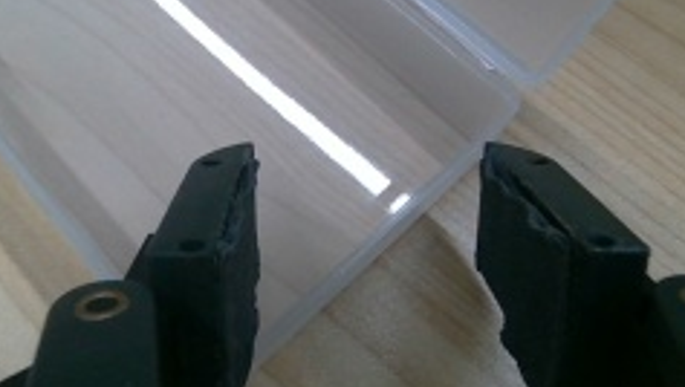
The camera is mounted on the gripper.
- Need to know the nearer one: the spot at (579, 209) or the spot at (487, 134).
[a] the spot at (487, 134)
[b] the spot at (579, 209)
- b
